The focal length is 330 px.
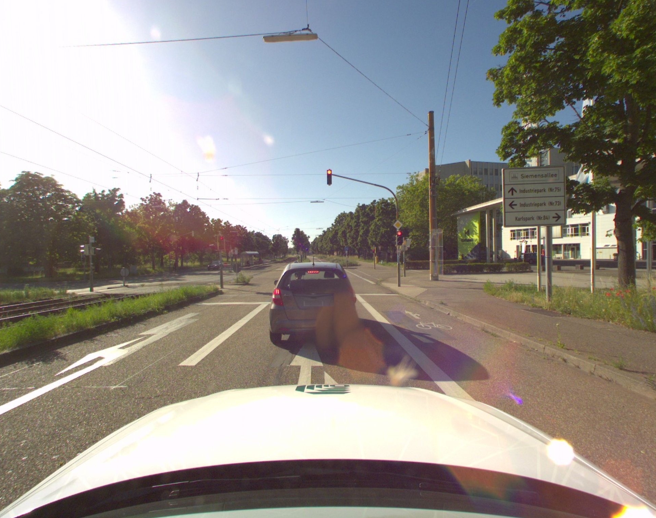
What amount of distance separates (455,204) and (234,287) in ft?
140

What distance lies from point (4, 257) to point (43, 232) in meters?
5.42

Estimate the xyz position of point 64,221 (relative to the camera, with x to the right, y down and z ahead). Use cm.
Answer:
(-3067, -426, 3746)

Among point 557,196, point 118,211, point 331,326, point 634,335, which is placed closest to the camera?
point 331,326

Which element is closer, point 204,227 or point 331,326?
point 331,326

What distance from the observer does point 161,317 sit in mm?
9267

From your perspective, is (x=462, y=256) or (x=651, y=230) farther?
(x=462, y=256)

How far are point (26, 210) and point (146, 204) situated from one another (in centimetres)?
2094

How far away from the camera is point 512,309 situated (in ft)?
31.2

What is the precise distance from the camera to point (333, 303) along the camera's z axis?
583 cm

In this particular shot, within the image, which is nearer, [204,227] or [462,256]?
[462,256]

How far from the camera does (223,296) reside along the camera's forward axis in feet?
48.9

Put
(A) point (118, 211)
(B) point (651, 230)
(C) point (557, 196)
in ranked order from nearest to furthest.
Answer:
1. (C) point (557, 196)
2. (B) point (651, 230)
3. (A) point (118, 211)

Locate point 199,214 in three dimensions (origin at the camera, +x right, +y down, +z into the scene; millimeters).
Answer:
(-27442, -9362, 69088)

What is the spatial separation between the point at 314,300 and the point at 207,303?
26.1ft

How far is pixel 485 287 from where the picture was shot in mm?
14764

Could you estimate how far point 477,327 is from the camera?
768cm

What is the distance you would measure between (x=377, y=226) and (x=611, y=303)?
50.5 metres

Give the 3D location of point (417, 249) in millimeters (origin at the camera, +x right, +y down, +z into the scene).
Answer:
(14005, -1488, 52502)

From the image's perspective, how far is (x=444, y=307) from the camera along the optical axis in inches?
396

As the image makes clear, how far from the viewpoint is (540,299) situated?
39.6 feet

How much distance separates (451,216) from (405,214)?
29.5 feet

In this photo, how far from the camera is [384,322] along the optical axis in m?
8.19
